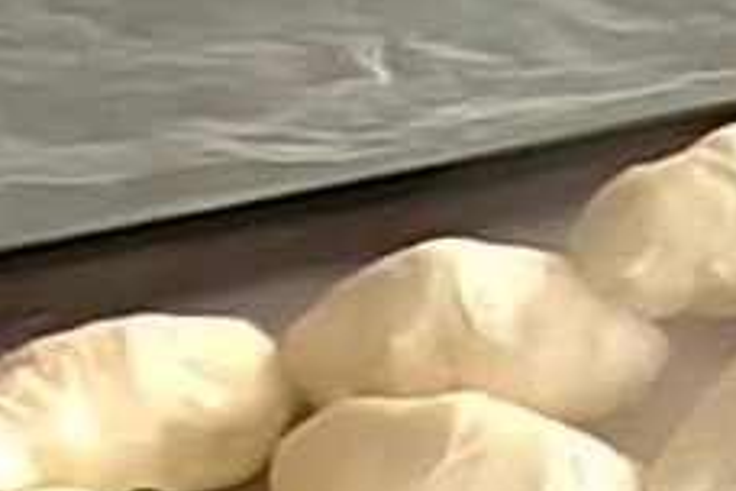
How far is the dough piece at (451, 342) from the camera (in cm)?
65.1
